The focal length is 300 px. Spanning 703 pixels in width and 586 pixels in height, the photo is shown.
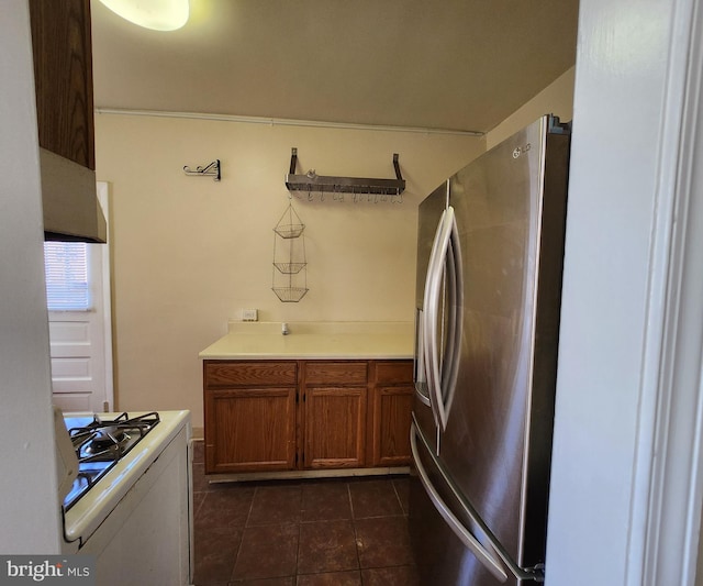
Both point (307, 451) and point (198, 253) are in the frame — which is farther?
point (198, 253)

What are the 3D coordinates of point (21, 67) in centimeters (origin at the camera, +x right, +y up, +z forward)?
(-40, 27, 36)

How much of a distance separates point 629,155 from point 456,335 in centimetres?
62

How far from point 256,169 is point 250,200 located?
0.25 meters

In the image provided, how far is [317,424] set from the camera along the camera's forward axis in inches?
74.8

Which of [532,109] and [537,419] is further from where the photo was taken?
[532,109]

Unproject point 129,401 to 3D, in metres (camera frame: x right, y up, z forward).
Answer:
(-1.79, -0.88, 2.41)

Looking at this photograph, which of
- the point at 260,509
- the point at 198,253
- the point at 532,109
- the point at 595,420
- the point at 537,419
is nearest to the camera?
the point at 595,420

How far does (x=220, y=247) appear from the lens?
244 cm

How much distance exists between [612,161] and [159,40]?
215 cm

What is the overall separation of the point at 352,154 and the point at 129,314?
223cm

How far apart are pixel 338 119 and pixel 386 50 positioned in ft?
2.70

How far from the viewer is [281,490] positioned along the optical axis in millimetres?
1888

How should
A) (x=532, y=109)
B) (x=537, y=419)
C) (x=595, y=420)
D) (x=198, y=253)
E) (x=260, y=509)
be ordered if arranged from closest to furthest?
(x=595, y=420) < (x=537, y=419) < (x=260, y=509) < (x=532, y=109) < (x=198, y=253)

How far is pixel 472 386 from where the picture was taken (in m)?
0.86

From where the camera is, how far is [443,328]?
1.05 m

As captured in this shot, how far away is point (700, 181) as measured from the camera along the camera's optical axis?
0.39 meters

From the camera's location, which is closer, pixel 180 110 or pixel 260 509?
pixel 260 509

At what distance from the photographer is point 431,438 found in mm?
1178

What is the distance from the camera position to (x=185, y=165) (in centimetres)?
237

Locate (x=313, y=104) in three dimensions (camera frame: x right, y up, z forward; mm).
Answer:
(-279, 1381, 2197)

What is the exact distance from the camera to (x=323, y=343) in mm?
2158

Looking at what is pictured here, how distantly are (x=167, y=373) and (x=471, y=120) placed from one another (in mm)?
3176
